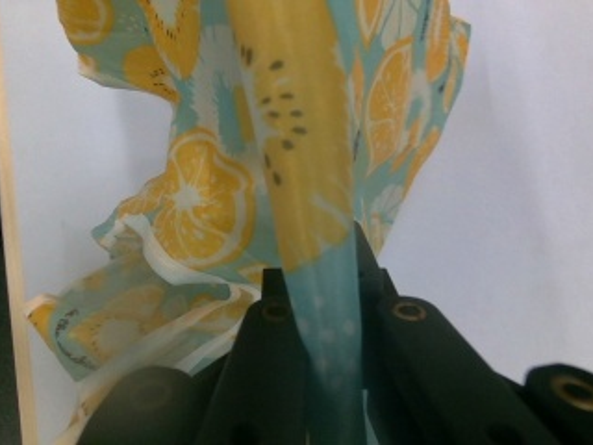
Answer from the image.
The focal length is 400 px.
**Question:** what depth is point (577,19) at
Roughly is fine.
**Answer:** 322 millimeters.

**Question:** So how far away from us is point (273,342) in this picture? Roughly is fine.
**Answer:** 67 millimeters.

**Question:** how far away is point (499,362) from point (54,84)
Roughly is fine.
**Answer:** 416 millimeters.

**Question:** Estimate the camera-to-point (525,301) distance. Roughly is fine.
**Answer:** 324 millimeters.

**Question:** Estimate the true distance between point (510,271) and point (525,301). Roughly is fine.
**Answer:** 26 millimeters.

